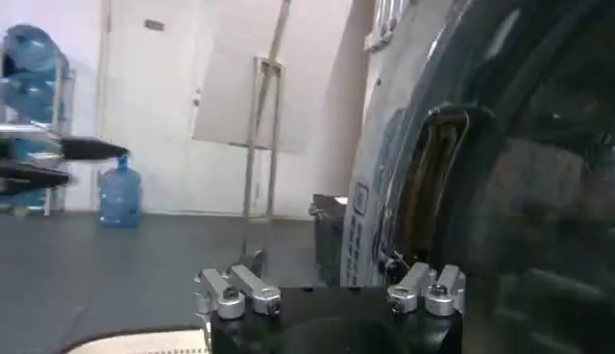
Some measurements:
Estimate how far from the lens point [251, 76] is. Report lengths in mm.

About 1388 millimeters.

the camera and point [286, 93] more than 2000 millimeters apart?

Nope

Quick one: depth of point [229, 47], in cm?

Its depth is about 131 centimeters.

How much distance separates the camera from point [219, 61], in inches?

Approximately 51 inches.

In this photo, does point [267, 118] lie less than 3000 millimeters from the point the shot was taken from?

Yep

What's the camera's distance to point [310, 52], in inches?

It's 58 inches away.

